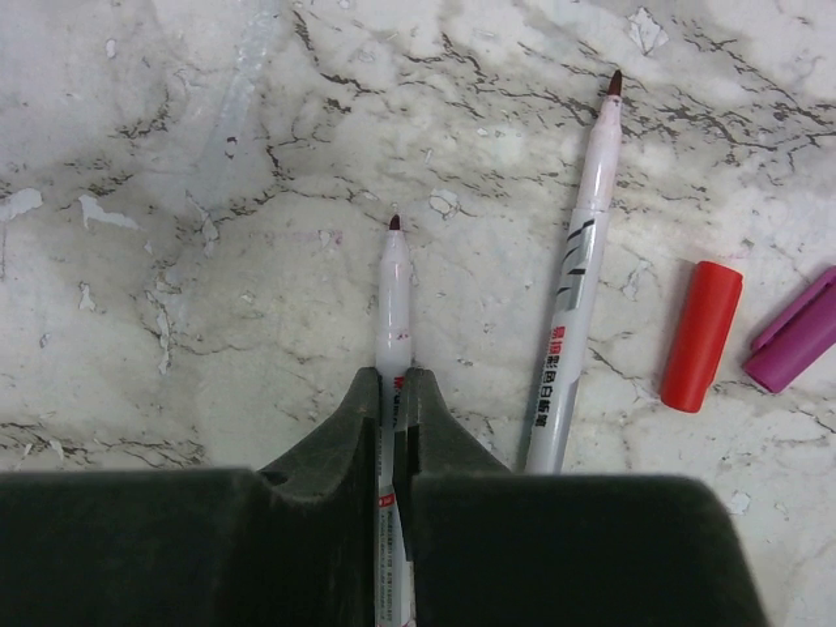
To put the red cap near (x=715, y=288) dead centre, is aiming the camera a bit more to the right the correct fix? Yes
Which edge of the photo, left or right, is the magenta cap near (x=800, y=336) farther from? Left
